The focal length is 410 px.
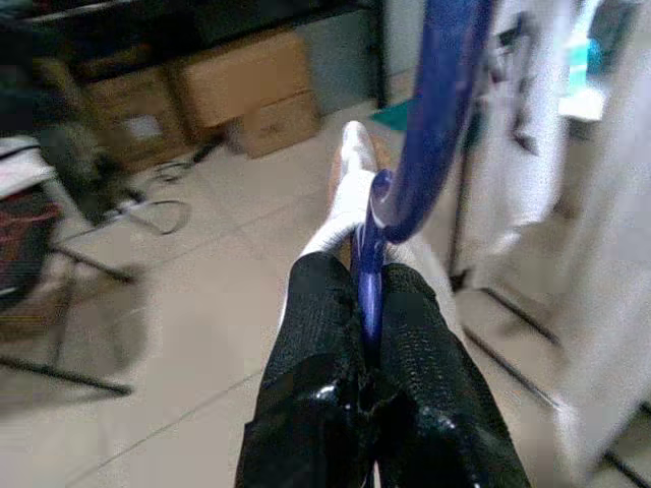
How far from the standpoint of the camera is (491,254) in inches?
27.48

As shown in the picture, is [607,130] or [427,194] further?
[607,130]

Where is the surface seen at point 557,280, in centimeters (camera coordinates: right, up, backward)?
(50.4, -9.0, -88.5)

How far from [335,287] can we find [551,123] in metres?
0.504

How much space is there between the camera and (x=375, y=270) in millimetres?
80

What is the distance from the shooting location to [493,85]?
0.674 m

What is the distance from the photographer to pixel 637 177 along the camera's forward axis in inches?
22.60

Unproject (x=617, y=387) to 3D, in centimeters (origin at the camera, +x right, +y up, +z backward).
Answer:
(42.6, -21.8, -59.5)

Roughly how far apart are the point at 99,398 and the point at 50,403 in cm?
13.1

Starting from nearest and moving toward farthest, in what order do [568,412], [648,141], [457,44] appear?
[457,44], [648,141], [568,412]

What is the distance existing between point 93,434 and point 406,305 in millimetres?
1066

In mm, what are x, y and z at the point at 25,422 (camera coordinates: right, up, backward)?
(-698, -431, -961)

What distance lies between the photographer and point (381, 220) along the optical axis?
2.50 inches

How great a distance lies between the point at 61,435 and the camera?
36.03 inches

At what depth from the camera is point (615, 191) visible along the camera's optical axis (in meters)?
0.625

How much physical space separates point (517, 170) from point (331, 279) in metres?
0.519

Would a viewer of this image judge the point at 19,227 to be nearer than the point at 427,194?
No

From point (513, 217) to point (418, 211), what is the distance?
0.541 meters

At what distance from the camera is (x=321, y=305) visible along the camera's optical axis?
0.225 ft

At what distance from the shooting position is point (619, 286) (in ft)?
1.957

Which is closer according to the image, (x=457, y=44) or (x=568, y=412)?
(x=457, y=44)

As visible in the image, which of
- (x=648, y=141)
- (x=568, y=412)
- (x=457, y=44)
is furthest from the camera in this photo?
(x=568, y=412)

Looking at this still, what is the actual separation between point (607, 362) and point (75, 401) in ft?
3.615
